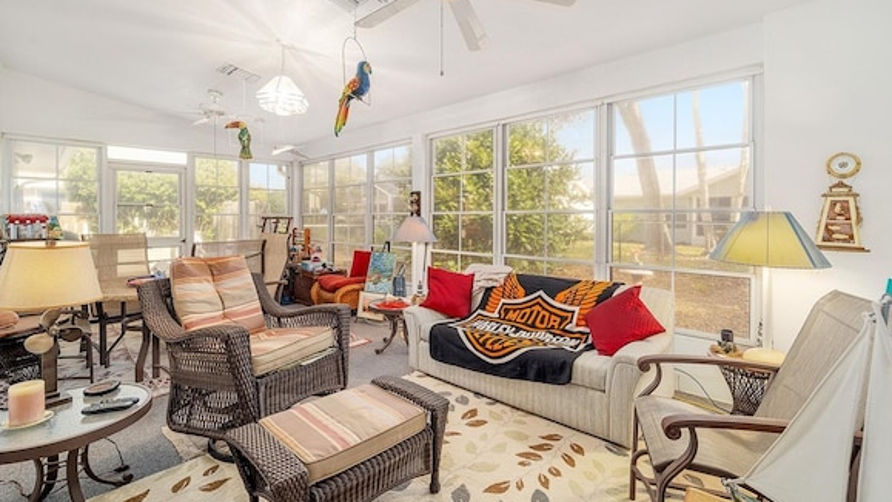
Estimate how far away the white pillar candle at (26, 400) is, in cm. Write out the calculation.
Edges: (26, 380), (26, 426)
Actual span ~ 17.3 cm
Span in pixels = 426 - 380 = 46 px
Focal length ~ 420 px
Depth = focal length * actual span / span in pixels = 420 * 17.3 / 46 = 158.0 cm
